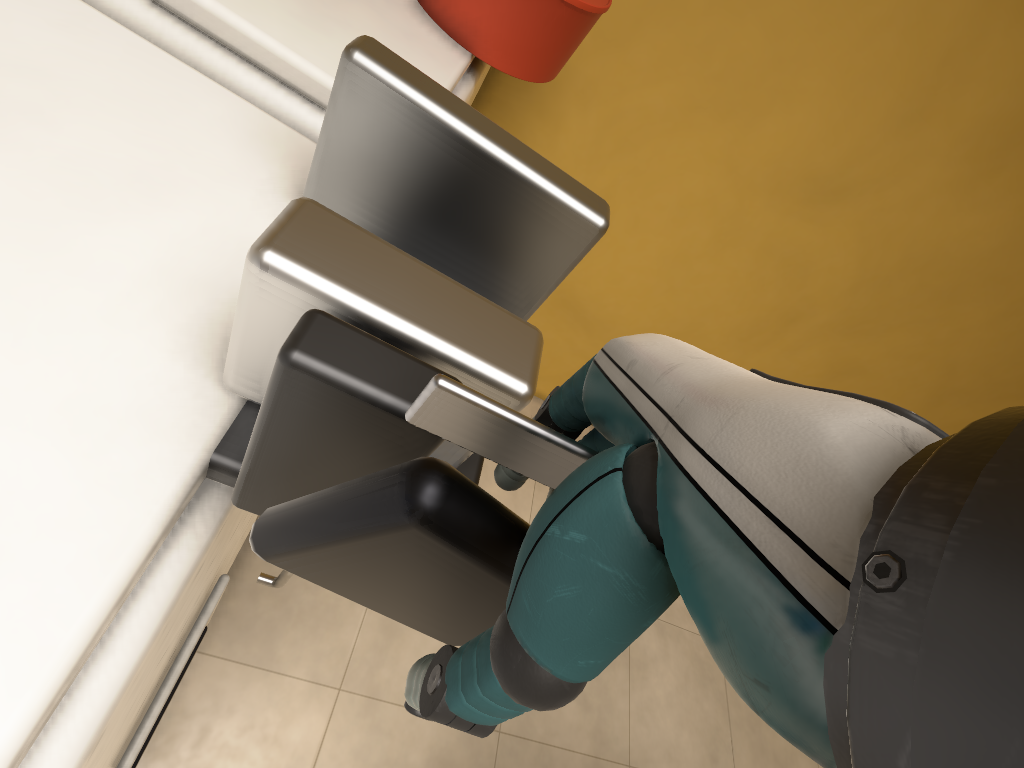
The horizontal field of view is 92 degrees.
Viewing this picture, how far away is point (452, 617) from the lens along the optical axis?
193mm

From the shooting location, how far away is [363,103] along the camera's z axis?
33.4 centimetres

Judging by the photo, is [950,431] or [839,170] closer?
[839,170]

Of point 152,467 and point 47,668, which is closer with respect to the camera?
point 47,668

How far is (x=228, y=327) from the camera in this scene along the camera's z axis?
0.33 m

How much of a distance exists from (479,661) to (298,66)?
1.899ft

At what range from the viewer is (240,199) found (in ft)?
1.27

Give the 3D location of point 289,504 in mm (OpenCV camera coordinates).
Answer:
(-78, 42, 171)

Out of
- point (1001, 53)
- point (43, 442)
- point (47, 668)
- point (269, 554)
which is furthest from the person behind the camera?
point (1001, 53)

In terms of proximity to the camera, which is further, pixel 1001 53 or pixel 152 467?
pixel 1001 53

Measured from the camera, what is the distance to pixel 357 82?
325 millimetres

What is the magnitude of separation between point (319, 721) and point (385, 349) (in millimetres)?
1285

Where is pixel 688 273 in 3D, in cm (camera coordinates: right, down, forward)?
(53.7, -33.6, 149.4)

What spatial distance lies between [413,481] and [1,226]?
335mm

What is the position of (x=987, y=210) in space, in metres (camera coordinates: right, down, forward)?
(1.187, -0.433, 1.226)

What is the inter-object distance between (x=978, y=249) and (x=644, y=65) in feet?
3.36

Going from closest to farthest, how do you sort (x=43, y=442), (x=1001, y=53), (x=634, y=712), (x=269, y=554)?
(x=269, y=554), (x=43, y=442), (x=1001, y=53), (x=634, y=712)

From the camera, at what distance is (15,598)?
214 millimetres

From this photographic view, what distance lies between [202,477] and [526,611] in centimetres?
26.7

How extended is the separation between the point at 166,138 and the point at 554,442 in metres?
0.43

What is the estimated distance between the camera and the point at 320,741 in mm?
1110

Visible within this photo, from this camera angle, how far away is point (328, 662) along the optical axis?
1.20 meters

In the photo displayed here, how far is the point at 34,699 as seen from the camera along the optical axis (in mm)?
203
